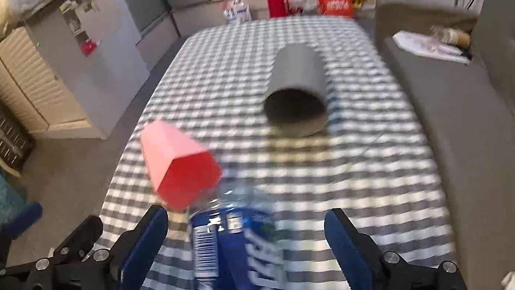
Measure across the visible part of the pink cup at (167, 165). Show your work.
Physical span ≈ 5.6 cm
Edge pixels: (149, 179), (198, 142)
Apparent span = √((198 - 149)² + (179 - 142)²) = 61 px
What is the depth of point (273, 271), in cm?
13.0
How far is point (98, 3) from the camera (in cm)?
93.8
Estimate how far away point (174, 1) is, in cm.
159.5
